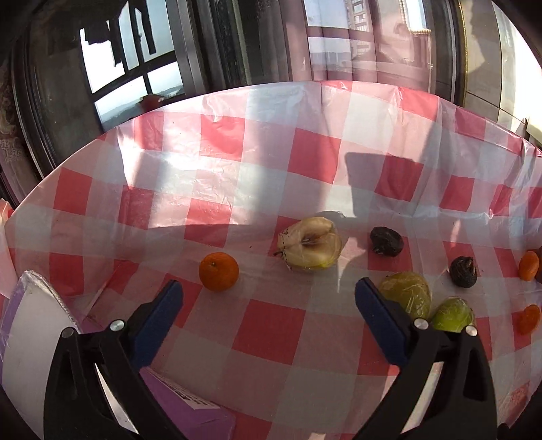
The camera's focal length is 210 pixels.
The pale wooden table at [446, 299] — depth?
The camera can't see the pale wooden table from here.

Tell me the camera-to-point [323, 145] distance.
21.5 cm

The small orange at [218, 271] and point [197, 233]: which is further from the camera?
Point [197, 233]

